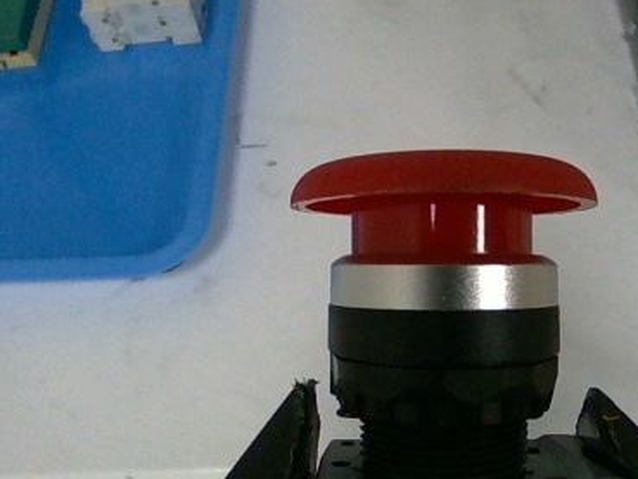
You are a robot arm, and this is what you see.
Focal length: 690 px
Can the camera see the button right now? Reply YES or NO.
YES
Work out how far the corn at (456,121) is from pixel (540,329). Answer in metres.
not in this picture
